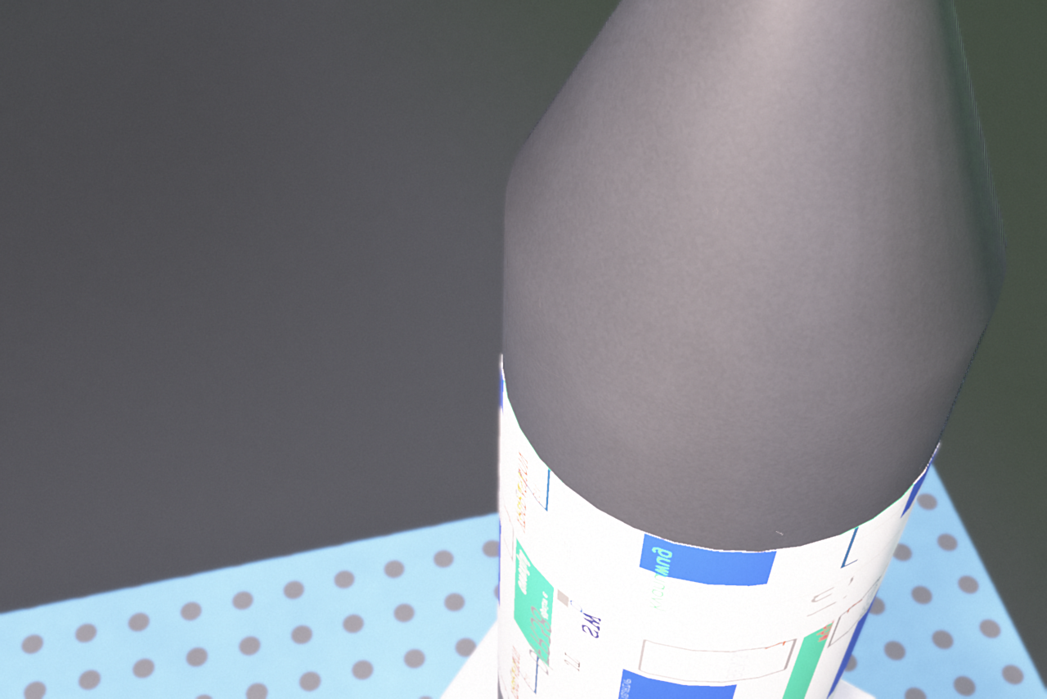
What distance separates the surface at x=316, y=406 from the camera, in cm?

161.2

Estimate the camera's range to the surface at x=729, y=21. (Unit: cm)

18.1

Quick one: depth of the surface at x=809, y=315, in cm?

19.6

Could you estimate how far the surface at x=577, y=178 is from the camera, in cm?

20.5

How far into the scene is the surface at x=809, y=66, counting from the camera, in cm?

18.0

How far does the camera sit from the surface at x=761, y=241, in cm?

19.1

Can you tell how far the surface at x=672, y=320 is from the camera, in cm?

20.0

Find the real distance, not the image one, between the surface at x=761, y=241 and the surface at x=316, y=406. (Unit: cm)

144.5

